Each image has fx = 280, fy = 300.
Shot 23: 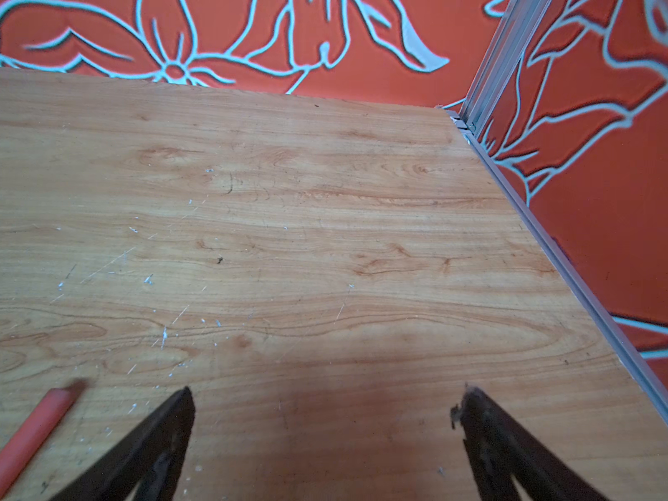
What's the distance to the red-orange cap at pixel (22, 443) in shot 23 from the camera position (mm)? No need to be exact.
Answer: Approx. 124 mm
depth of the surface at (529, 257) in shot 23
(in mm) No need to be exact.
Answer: Approx. 258 mm
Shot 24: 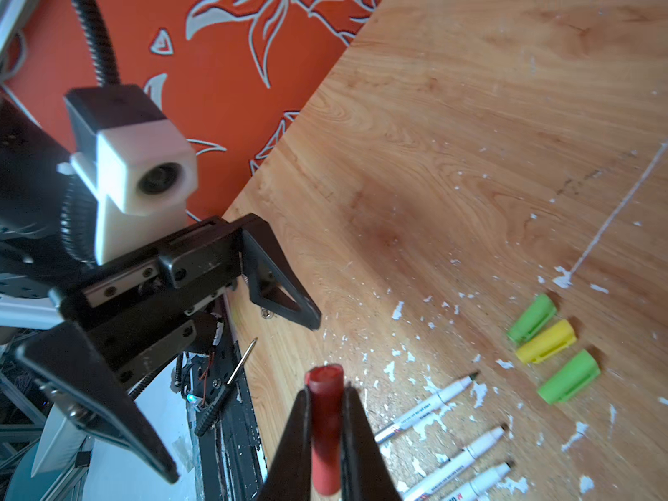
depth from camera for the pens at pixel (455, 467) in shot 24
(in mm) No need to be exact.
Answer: Approx. 218 mm
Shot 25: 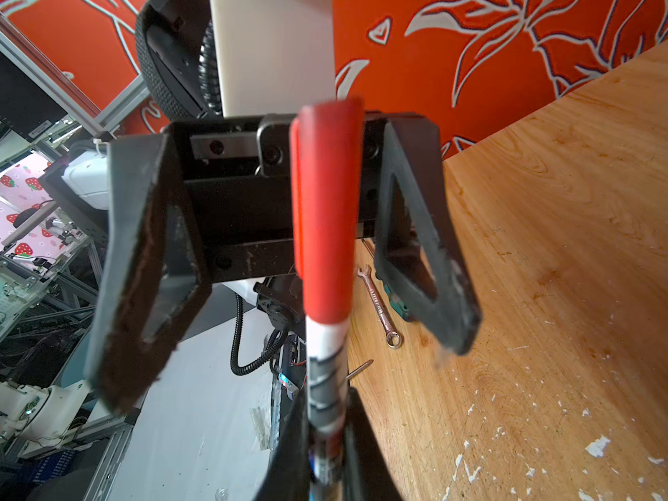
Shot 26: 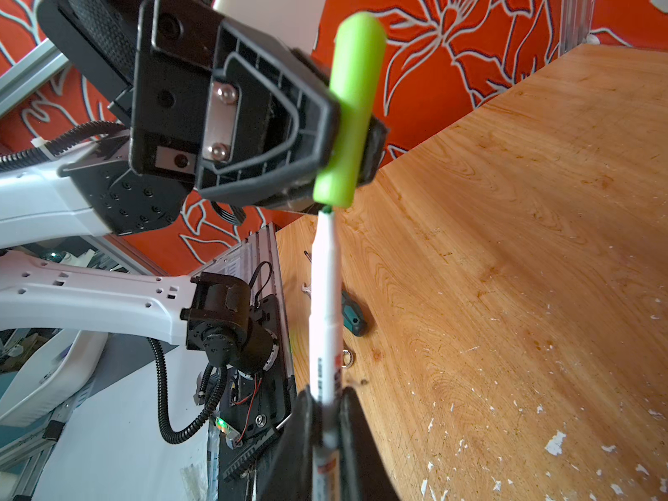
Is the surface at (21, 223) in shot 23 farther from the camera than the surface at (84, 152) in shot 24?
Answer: Yes
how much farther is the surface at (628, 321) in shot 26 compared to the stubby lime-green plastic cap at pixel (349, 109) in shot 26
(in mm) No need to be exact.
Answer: Approx. 203 mm
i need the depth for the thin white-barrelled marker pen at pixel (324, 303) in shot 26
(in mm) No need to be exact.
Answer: Approx. 77 mm
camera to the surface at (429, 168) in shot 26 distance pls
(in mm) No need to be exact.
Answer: Approx. 529 mm
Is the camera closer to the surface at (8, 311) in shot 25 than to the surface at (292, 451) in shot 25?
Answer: No
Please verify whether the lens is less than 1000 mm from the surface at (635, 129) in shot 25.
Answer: Yes
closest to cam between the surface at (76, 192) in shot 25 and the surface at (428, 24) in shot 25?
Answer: The surface at (76, 192) in shot 25
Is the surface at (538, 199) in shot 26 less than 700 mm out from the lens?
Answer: Yes
